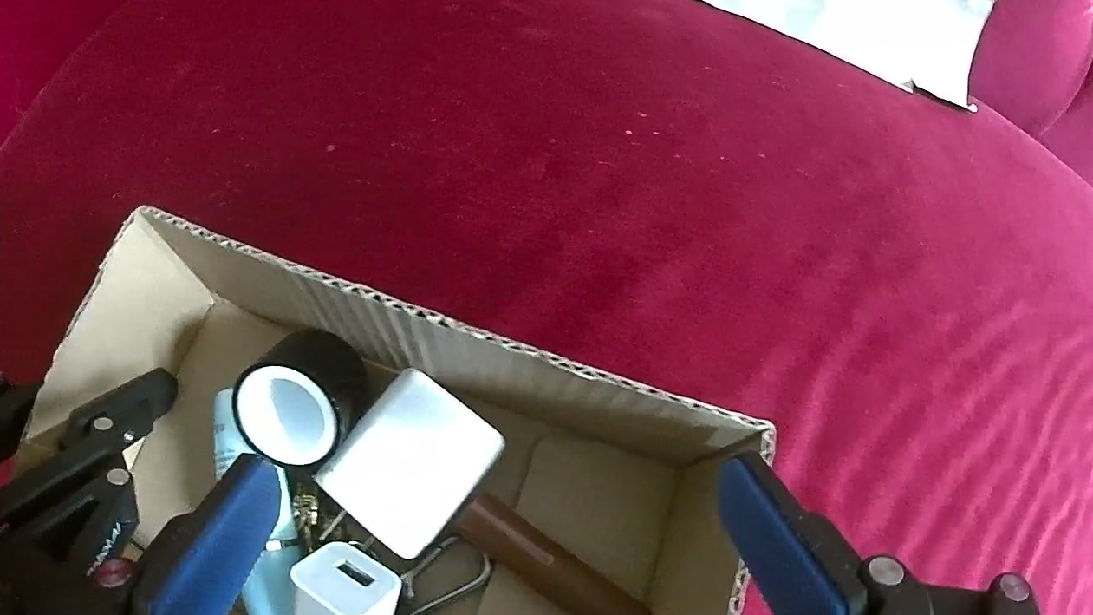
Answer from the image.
If crop_x is updated from the brown cylinder @ x=556, y=570's center x to the black tape roll's center x, does the crop move toward the right or left?
Answer: left
If the black tape roll were pushed a little toward the left edge of the frame, would it get farther from the centre?
Answer: yes
After rotating the image 180 degrees, would the brown cylinder @ x=556, y=570 be shown lower than the white cube @ x=413, y=474?
Answer: no
